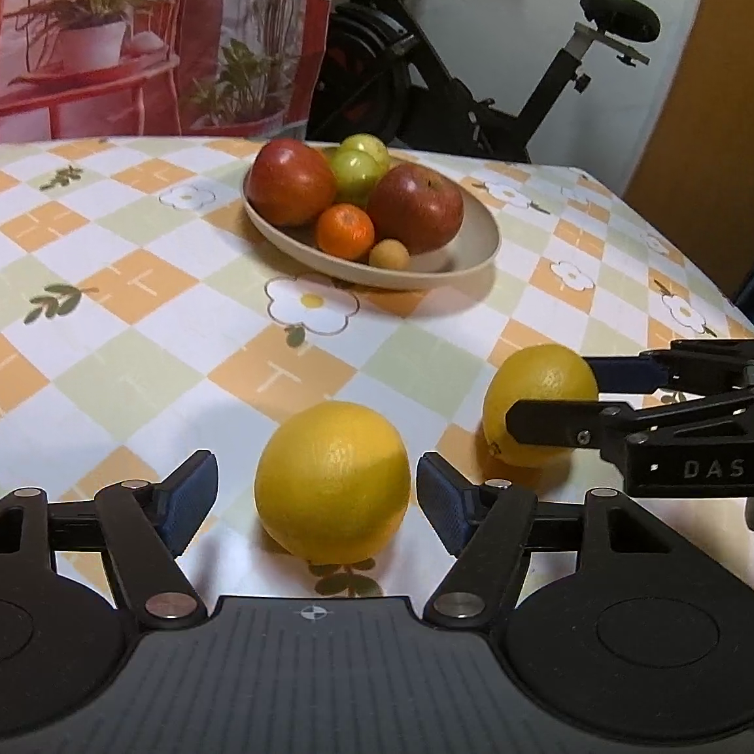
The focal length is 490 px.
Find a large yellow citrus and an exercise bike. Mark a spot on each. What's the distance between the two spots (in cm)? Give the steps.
Large yellow citrus: at (333, 477), depth ≈ 14.9 cm
Exercise bike: at (365, 91), depth ≈ 126.7 cm
Gap in the image plane ≈ 78.5 cm
Depth gap = 126.7 - 14.9 = 111.8 cm
Distance = √(gap in the image plane² + depth gap²) = √(78.5² + 111.8²) = 136.6 cm
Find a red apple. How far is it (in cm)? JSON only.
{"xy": [413, 206], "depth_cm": 29.7}
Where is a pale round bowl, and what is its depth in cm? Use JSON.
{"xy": [460, 250], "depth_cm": 35.2}
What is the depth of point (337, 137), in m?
1.409
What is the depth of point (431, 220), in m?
0.301
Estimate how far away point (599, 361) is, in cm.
21.7
